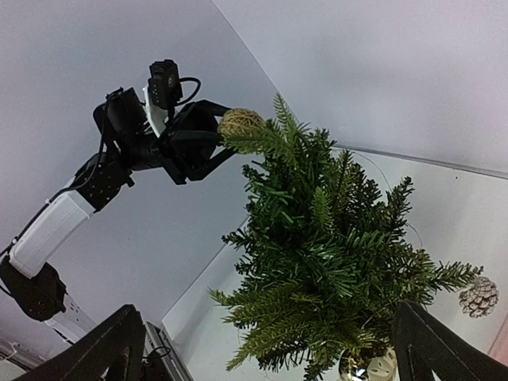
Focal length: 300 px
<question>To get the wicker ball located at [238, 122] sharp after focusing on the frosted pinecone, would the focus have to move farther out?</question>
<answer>Yes.</answer>
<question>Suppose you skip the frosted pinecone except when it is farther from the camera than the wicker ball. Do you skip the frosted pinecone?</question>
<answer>Yes.</answer>
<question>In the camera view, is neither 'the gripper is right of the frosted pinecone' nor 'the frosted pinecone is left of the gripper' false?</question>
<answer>No.</answer>
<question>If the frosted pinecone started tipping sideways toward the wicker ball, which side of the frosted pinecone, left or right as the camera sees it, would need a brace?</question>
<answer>Left.</answer>
